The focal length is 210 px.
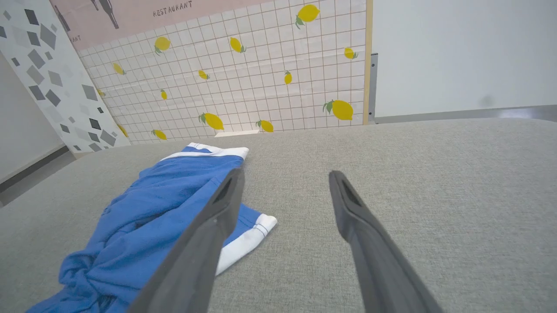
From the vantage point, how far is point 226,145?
40.4 centimetres

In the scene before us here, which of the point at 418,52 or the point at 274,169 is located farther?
the point at 418,52

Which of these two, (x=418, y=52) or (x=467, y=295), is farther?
(x=418, y=52)

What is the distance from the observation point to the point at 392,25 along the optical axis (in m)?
0.82

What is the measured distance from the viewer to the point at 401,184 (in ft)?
0.79

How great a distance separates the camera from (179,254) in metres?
0.06

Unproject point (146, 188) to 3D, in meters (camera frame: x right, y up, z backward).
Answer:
(-0.143, -0.036, -0.232)

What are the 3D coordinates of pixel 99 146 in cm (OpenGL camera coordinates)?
(-106.4, 5.3, -125.7)

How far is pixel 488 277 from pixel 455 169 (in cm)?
13.3

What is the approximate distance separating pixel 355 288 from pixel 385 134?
0.26m

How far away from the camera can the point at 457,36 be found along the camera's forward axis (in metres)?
0.80

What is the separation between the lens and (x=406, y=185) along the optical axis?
0.780 feet

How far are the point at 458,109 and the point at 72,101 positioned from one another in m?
1.92

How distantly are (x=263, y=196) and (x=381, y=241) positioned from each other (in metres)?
0.20

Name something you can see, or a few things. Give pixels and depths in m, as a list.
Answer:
- shorts [160,208]: 0.222 m

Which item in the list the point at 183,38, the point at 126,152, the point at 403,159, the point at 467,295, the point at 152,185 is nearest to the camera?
the point at 467,295

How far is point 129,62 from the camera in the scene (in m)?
0.93

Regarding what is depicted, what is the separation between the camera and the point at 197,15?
78.1 cm
